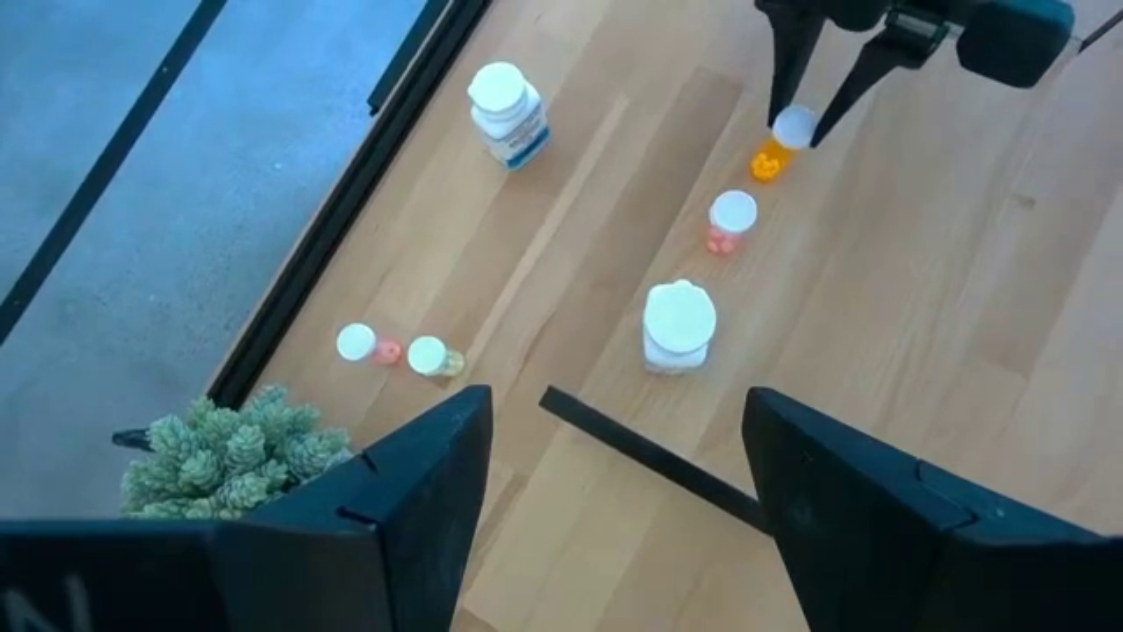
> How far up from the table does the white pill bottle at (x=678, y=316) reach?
0.085 m
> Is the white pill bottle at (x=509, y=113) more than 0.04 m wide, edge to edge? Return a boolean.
true
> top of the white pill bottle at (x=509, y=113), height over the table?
0.041 m
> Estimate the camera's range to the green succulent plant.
0.334 m
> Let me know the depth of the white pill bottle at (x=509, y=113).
0.412 m
